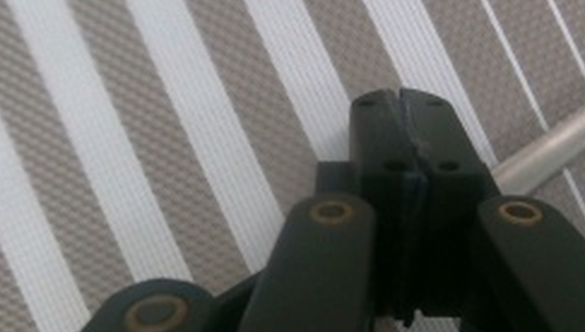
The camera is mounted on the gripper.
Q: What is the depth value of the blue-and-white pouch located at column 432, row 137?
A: I can't spot any blue-and-white pouch.
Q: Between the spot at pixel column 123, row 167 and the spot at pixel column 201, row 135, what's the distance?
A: 1.7 centimeters.
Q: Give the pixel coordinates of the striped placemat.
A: column 90, row 78
